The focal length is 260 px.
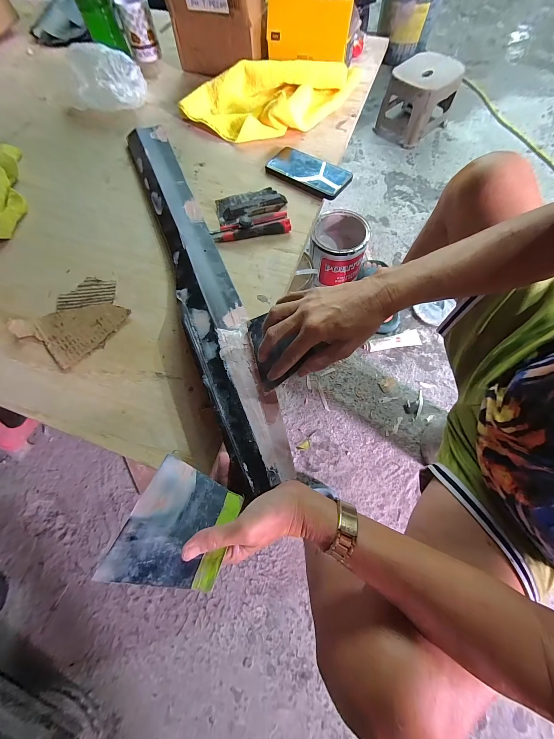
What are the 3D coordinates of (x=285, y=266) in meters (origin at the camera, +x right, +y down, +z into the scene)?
(0.015, -0.176, 0.453)

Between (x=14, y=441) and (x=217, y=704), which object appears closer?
(x=217, y=704)

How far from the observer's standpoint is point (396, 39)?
1295mm

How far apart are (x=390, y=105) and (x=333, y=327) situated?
1480 mm

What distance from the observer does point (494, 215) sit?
0.403 meters

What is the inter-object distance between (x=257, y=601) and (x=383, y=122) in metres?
1.805

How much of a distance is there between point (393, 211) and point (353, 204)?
0.157 meters

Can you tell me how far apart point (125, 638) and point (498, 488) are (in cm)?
81.9

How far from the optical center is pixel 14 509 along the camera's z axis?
2.400ft

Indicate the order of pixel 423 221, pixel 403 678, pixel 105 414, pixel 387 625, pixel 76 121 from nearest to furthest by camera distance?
1. pixel 403 678
2. pixel 387 625
3. pixel 105 414
4. pixel 76 121
5. pixel 423 221

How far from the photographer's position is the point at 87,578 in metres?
0.658

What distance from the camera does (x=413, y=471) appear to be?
0.700 metres

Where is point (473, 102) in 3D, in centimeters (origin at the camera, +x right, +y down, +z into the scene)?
(90.7, -123.1, 122.3)

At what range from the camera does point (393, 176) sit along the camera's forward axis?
3.560ft

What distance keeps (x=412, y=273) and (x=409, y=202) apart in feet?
3.304

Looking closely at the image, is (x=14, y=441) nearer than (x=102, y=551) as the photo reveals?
No

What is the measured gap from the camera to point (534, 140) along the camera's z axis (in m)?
1.104

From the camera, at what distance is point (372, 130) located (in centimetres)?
118.6

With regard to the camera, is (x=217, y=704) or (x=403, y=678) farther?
(x=217, y=704)

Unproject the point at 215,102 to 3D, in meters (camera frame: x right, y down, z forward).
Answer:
(-0.142, -0.617, 0.612)

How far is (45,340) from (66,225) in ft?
0.844

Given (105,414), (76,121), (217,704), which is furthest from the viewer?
(76,121)

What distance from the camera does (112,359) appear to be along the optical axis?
396 millimetres
